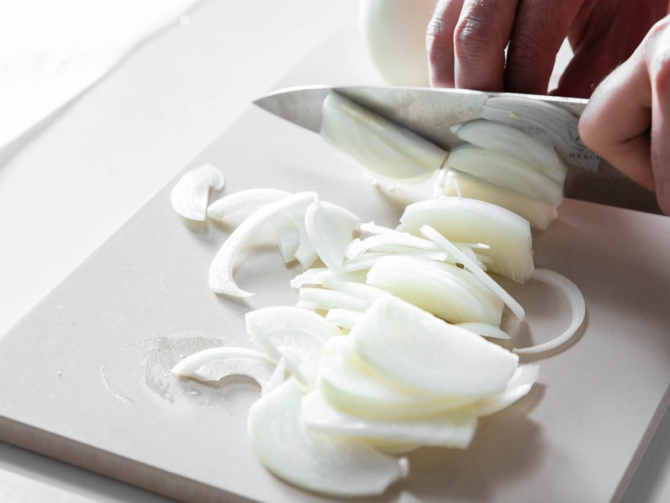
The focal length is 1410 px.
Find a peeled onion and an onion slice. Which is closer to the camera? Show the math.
Peeled onion: pixel (404, 7), depth ≈ 71.6 cm
Onion slice: pixel (391, 429), depth ≈ 53.7 cm
Compare the depths: 53.7 < 71.6
Answer: onion slice
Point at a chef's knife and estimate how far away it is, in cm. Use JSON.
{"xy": [479, 106], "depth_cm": 64.5}
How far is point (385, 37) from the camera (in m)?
0.723
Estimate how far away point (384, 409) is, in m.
0.542
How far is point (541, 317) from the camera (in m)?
0.605
